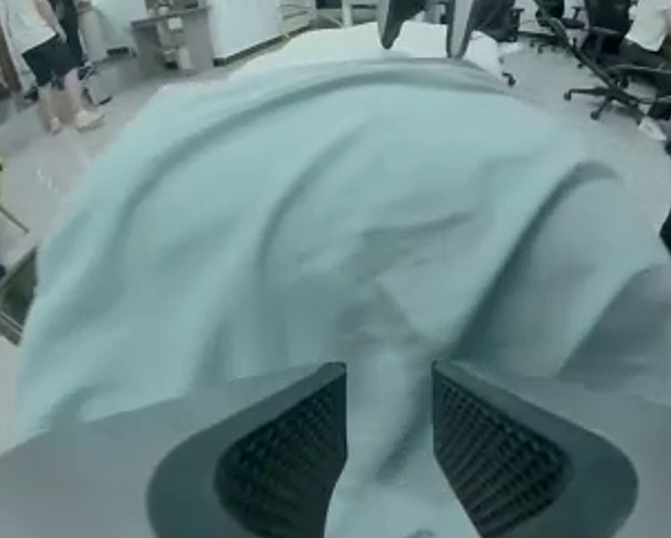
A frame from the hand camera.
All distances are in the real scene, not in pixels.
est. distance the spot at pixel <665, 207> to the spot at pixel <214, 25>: 4.41 m
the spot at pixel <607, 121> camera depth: 1.76 m
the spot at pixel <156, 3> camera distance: 3.03 m
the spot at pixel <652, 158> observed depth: 1.41 m
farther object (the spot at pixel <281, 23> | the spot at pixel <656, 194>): The spot at pixel <281, 23>
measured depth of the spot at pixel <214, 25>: 3.13 m
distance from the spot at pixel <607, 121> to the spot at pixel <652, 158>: 0.54 m
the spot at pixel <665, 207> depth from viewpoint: 1.18 m
